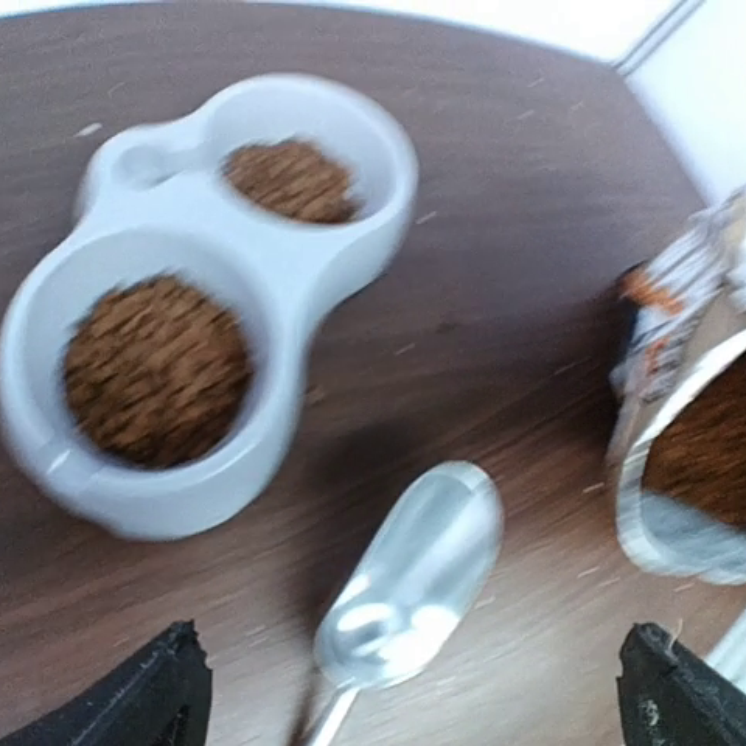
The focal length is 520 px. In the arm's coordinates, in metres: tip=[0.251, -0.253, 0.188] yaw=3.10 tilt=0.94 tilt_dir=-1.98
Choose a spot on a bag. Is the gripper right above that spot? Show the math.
Bag: at (731, 451)
Where the gripper would land: (258, 624)
Gap right in the picture: about 0.286 m
Gap up in the picture: about 0.103 m
Picture right, in the arm's axes = (cos(yaw), sin(yaw)) = (cos(3.10), sin(3.10)) = (-0.999, 0.042)
Picture up, in the arm's axes = (-sin(yaw), cos(yaw)) = (-0.042, -0.999)
Move = gap right * picture right + gap up * picture up = 0.286 * (-0.999, 0.042) + 0.103 * (-0.042, -0.999) = (-0.290, -0.091) m
Target = tip + move = (0.251, -0.253) + (-0.290, -0.091) = (-0.039, -0.344) m
Length of the move = sqrt((-0.290)^2 + (-0.091)^2) = 0.304 m
Lined up (within 0.02 m)? 0.304 >= 0.02, so no
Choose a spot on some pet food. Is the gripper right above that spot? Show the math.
Pet food: at (156, 369)
Where the gripper would land: (258, 624)
Gap right in the picture: about -0.067 m
Gap up in the picture: about 0.112 m
Picture right, in the arm's axes = (cos(yaw), sin(yaw)) = (cos(3.10), sin(3.10)) = (-0.999, 0.042)
Picture up, in the arm's axes = (-sin(yaw), cos(yaw)) = (-0.042, -0.999)
Move = gap right * picture right + gap up * picture up = -0.067 * (-0.999, 0.042) + 0.112 * (-0.042, -0.999) = (0.062, -0.115) m
Target = tip + move = (0.251, -0.253) + (0.062, -0.115) = (0.313, -0.368) m
Length of the move = sqrt(0.062^2 + (-0.115)^2) = 0.131 m
Lined up (within 0.02 m)? 0.131 >= 0.02, so no
